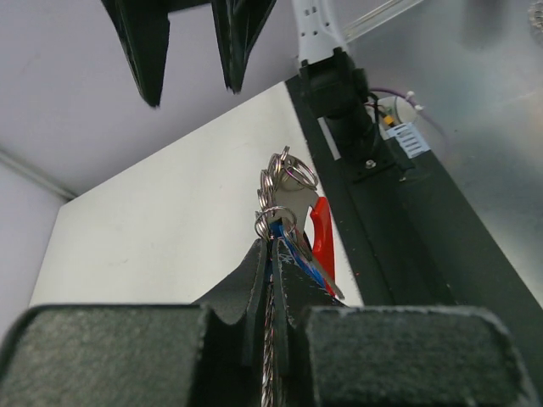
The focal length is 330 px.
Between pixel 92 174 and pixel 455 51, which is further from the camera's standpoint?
pixel 92 174

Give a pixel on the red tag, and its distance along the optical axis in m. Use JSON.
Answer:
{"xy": [321, 230], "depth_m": 0.182}

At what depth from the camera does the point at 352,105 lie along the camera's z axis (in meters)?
0.45

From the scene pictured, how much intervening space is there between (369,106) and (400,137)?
89 millimetres

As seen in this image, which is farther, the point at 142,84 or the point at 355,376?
the point at 142,84

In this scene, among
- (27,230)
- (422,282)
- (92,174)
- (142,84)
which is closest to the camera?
(142,84)

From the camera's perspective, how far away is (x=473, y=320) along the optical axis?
0.03 meters

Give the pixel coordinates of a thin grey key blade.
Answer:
(329, 282)

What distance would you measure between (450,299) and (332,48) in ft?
1.09

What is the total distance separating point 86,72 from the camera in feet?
2.26

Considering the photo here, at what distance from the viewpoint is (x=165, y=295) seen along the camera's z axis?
0.56 m

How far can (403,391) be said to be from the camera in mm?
29

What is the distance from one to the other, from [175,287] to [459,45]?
627 millimetres

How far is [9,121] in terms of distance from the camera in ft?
2.43

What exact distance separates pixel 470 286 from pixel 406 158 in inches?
7.80

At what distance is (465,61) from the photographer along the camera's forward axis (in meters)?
0.53

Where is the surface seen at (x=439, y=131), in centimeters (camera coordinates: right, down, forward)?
(24.2, -11.2, 48.4)

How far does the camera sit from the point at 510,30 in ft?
1.70

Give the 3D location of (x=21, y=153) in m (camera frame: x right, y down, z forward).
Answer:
(-0.615, -0.136, 0.803)
